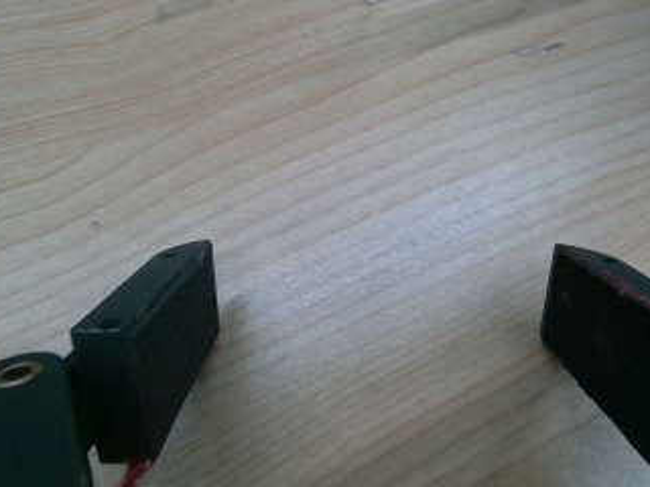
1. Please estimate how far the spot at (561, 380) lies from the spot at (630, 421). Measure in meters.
Around 0.044 m.
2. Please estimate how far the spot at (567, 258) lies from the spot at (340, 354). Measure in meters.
Around 0.069 m.
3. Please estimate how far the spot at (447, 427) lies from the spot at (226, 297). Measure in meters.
Around 0.077 m.
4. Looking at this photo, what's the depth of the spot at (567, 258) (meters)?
Around 0.095 m.
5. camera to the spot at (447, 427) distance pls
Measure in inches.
Around 5.0 in.
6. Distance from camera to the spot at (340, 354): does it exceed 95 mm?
Yes.
